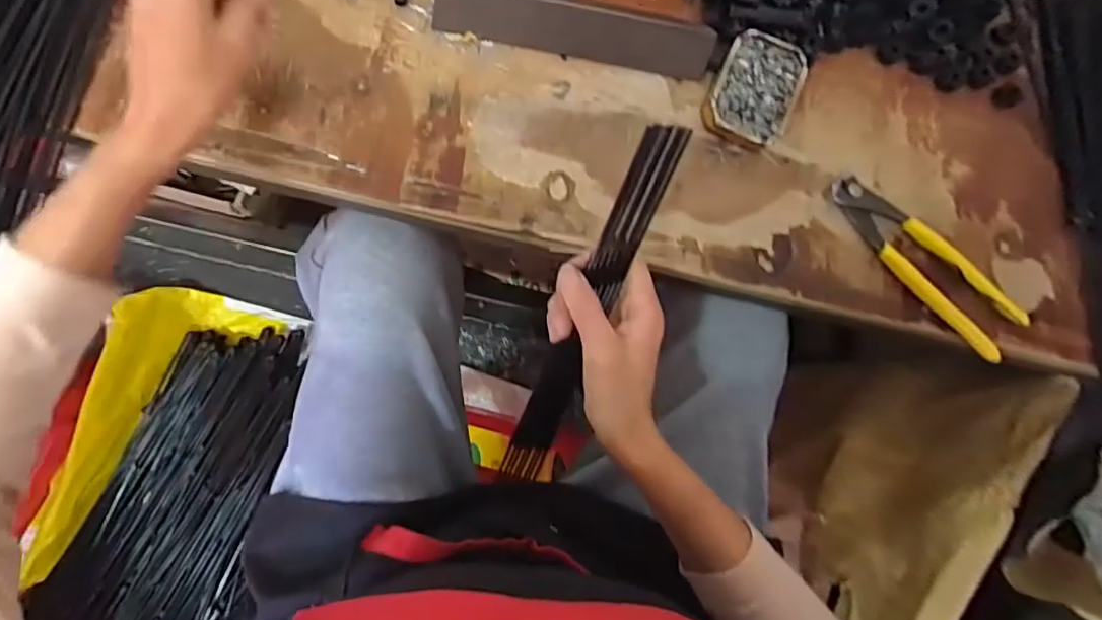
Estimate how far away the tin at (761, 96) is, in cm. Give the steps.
Opposite edges: (780, 38), (730, 141)
Actual size ≈ 9.0 cm
Size in the image = √((780 − 730)² + (141 − 38)²) = 114 px
Focal length ≈ 580 px
Depth = focal length × actual size ÷ size in the image = 580 × 9.0 ÷ 114 = 45.8 cm
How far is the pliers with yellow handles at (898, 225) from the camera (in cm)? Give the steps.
Opposite edges: (829, 196), (1002, 353)
Actual size ≈ 17.7 cm
Size in the image = √((1002 − 829)² + (353 − 196)²) = 234 px
Depth = focal length × actual size ÷ size in the image = 580 × 17.7 ÷ 234 = 43.9 cm
